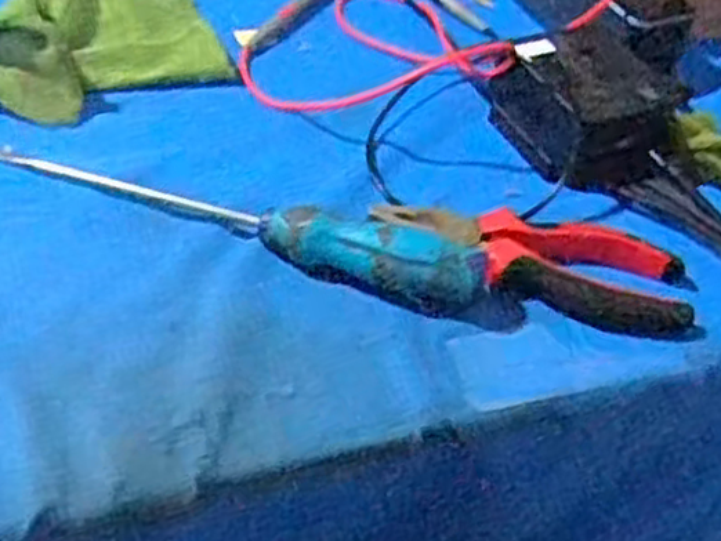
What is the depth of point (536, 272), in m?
0.49
